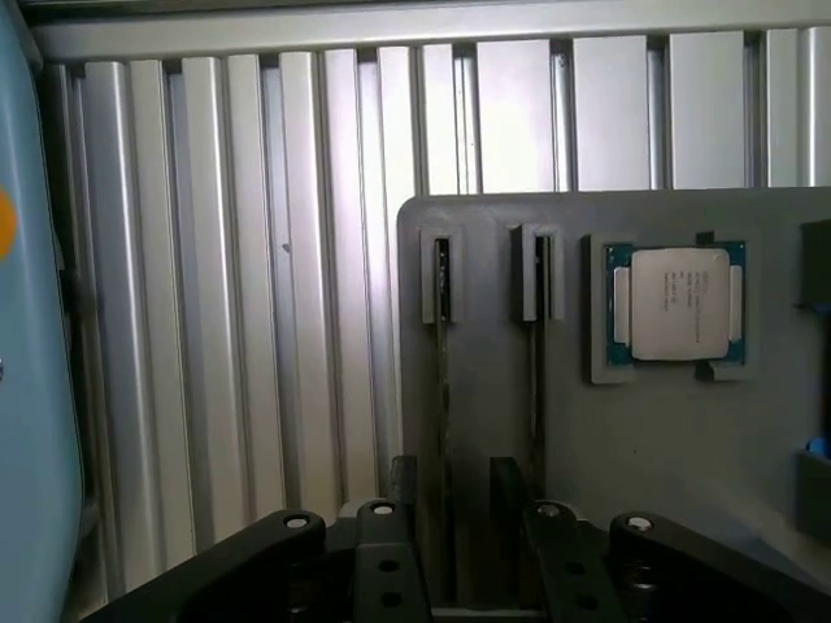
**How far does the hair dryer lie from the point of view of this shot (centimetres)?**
I don't see any hair dryer in this image.

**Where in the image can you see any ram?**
(442, 377)

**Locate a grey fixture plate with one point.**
(649, 441)

